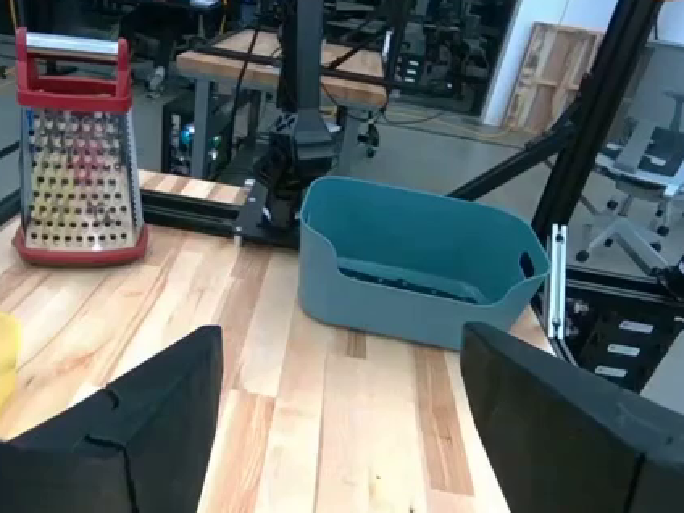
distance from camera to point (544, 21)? 464 centimeters
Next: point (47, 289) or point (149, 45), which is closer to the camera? Point (47, 289)
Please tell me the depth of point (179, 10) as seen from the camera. 373 centimeters
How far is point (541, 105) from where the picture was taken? 497 centimeters
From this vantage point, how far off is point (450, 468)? 47 centimeters
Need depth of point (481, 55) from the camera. 189 centimeters
